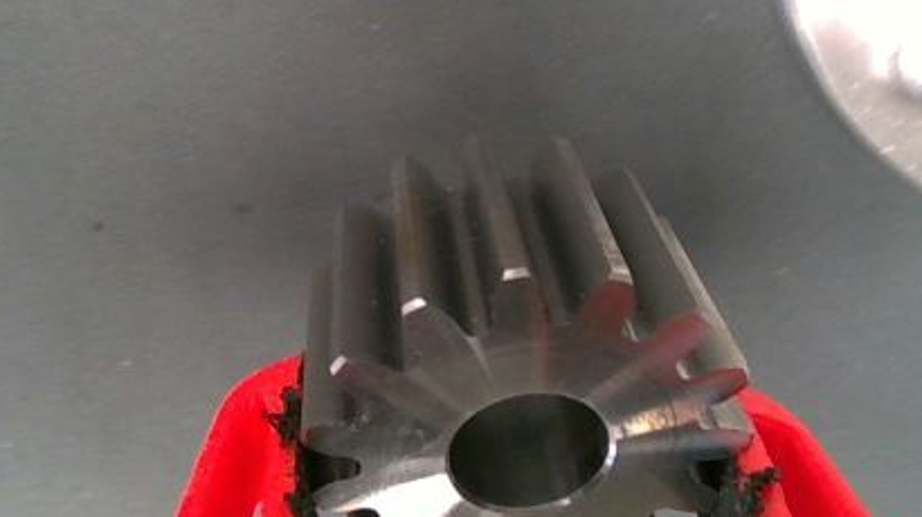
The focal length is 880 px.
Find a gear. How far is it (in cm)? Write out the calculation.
Location: (527, 367)
Edges: (306, 367), (743, 367)
Apparent span = 743 - 306 = 437 px
Physical span ≈ 3.9 cm
Depth = focal length × physical span / apparent span = 880 × 3.9 / 437 = 7.9 cm
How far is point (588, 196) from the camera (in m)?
0.081
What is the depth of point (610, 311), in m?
0.073
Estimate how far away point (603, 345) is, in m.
0.074
